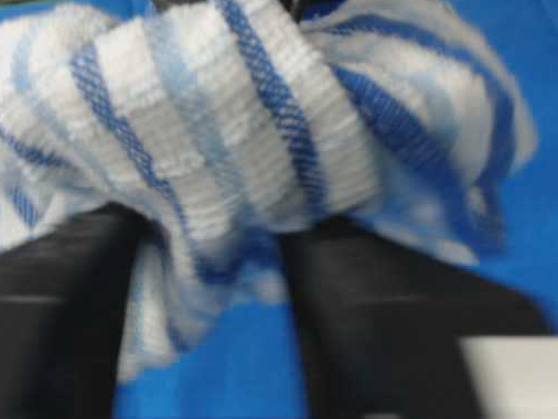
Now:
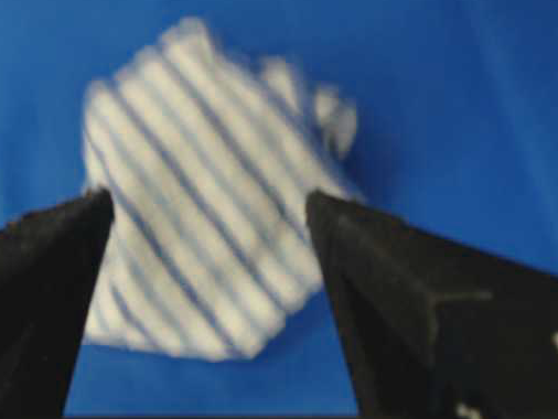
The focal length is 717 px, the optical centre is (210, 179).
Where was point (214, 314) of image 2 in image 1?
out of view
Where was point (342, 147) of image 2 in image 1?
out of view
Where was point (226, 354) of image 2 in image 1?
out of view
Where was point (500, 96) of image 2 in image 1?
out of view
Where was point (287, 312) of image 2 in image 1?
out of view
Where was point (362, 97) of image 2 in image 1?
out of view
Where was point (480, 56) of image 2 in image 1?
out of view
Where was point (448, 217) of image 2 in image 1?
out of view
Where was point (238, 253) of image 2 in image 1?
out of view
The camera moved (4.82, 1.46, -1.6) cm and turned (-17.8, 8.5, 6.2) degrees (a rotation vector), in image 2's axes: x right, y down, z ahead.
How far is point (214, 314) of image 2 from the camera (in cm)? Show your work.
In image 1: out of view, so can't triangulate
Depth ≈ 30.1 cm
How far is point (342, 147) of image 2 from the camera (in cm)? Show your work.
In image 1: out of view, so can't triangulate
Depth ≈ 32.1 cm
